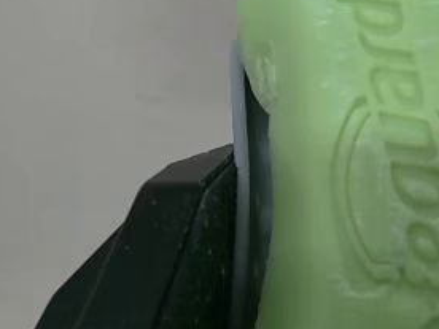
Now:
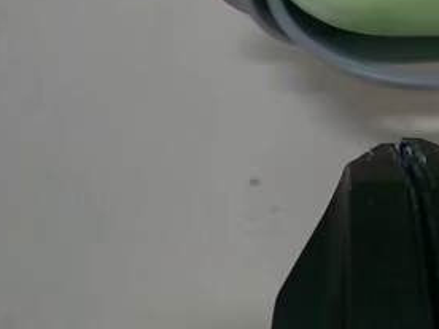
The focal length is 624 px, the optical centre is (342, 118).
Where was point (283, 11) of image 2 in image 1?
moved
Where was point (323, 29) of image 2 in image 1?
moved
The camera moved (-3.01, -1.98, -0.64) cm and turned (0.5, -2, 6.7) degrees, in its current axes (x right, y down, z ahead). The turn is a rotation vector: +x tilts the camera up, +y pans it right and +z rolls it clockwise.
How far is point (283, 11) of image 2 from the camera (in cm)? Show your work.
In image 1: it moved, so can't triangulate
Estimated depth ≈ 9.9 cm
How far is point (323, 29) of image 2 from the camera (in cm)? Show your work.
In image 1: it moved, so can't triangulate
Estimated depth ≈ 10.0 cm
